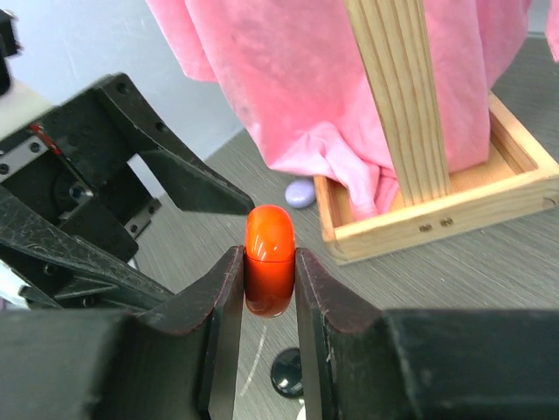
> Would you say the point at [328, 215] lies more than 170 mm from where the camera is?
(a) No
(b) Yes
(b)
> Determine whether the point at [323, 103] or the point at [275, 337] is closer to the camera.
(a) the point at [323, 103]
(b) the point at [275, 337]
(b)
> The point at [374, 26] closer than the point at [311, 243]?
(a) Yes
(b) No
(a)
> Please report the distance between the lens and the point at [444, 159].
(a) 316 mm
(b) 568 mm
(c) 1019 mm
(a)
